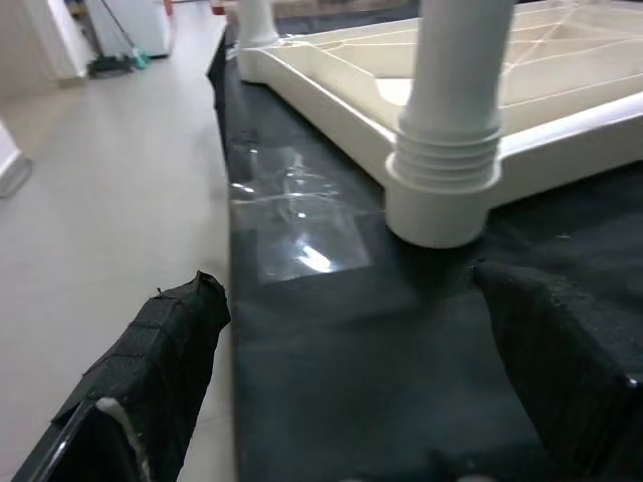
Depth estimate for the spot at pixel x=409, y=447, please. I'd say 13.4cm.
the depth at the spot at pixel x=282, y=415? That's 14.8cm.
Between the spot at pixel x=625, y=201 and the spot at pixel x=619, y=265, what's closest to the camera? It's the spot at pixel x=619, y=265.
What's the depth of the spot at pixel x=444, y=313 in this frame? The spot at pixel x=444, y=313 sits about 18.0cm away.
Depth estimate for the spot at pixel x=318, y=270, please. About 21.0cm from the camera.
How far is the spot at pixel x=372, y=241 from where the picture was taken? 22.5cm, roughly.
